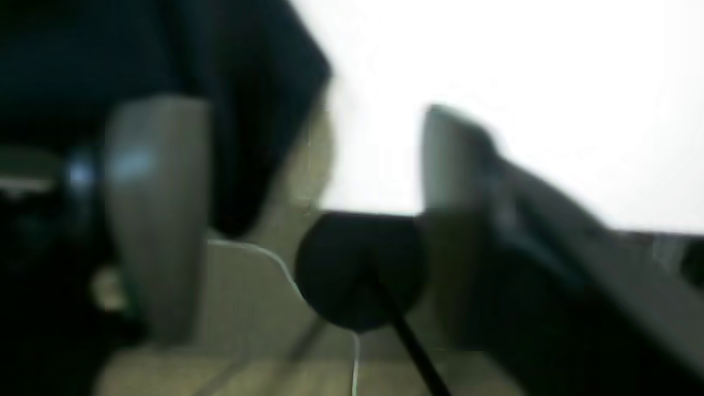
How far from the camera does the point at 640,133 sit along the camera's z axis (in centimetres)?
17.1

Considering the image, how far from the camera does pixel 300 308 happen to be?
3.068ft

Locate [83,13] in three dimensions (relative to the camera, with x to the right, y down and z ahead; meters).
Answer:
(-0.055, -0.038, 0.116)

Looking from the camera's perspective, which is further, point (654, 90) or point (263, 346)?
point (263, 346)

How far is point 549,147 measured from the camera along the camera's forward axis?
0.547 ft

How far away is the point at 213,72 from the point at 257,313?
83.4 centimetres

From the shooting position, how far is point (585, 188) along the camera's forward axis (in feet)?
0.566

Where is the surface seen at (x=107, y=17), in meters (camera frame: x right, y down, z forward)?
(-0.051, -0.037, 0.117)

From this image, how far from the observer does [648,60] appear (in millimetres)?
164

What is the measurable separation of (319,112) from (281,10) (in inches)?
1.05

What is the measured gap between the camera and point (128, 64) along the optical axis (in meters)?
0.120

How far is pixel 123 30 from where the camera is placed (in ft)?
0.389

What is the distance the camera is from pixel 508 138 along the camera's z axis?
0.164 metres

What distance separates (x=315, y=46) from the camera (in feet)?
0.474

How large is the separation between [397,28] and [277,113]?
38mm

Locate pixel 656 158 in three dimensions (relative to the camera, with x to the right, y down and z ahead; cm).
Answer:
(8.7, -1.1, 17.4)

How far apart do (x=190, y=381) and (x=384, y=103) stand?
0.891 m

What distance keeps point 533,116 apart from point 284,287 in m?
0.789

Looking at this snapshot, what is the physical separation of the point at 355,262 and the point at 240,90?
2.542ft

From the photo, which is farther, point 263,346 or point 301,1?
point 263,346

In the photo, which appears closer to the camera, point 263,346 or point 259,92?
point 259,92
